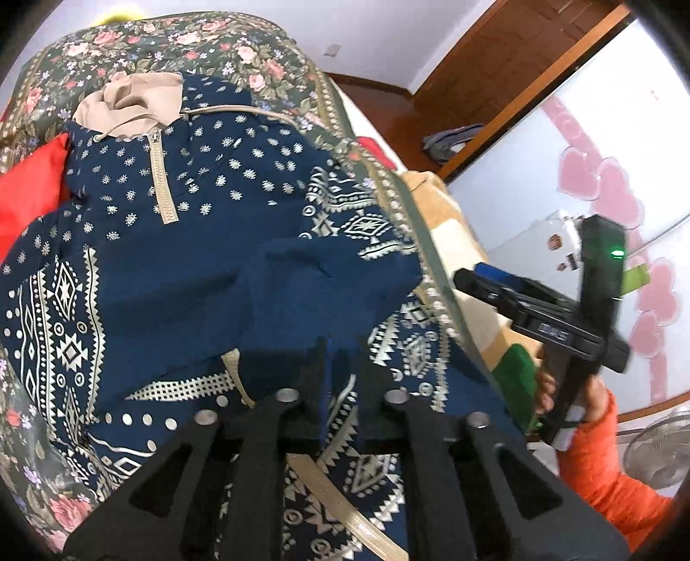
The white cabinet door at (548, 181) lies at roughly 79.4 cm from the camera.
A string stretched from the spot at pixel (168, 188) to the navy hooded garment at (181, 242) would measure 6.5 cm.
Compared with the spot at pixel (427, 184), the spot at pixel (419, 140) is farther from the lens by 115.2 cm.
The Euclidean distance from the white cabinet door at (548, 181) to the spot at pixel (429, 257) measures 91.7 cm.
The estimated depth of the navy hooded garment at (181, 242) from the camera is 19.1 cm.
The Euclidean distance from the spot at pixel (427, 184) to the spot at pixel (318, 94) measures 29.0 cm.
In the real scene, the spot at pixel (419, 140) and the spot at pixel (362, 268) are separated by 169.2 cm, point to point.
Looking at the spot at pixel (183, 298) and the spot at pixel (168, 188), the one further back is the spot at pixel (168, 188).
